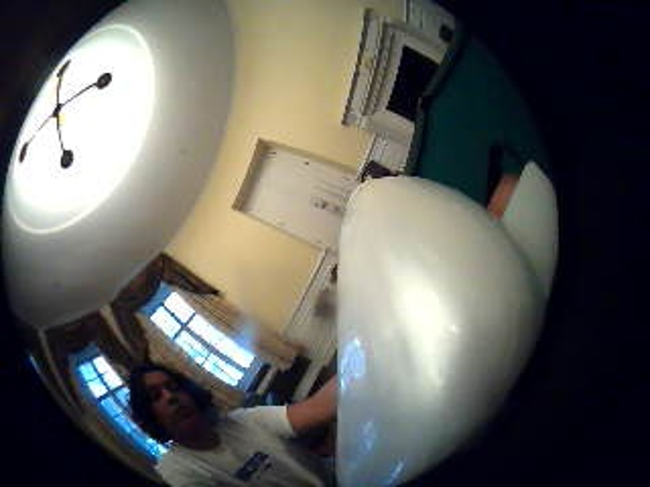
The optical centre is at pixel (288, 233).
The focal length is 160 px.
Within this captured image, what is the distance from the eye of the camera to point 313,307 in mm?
2279

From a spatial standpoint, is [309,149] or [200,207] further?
[200,207]

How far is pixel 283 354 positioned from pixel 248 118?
4097mm

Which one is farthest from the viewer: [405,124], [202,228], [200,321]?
[202,228]

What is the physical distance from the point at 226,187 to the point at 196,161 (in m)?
0.937

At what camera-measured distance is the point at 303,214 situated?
2842mm

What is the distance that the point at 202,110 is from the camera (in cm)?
233.3

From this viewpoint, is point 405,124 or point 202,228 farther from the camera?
point 202,228

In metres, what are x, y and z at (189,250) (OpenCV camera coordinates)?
(-2.024, 0.371, 2.896)

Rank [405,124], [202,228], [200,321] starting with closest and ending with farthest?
[405,124], [200,321], [202,228]

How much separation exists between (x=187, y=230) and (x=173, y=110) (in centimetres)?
246.6

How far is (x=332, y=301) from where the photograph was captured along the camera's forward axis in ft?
7.232

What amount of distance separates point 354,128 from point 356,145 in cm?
27.4

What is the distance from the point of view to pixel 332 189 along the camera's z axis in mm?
2706

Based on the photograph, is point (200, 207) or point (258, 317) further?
point (200, 207)

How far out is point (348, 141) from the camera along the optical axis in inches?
87.35

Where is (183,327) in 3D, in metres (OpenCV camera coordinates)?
(-1.983, 1.818, 2.322)

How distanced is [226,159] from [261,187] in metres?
1.024

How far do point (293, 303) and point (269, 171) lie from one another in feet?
8.289

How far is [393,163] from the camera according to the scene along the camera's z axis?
2088 mm

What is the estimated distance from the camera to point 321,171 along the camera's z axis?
9.064 ft

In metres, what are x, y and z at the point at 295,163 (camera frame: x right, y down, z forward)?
(0.149, -1.365, 2.914)

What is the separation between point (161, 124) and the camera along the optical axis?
1935mm
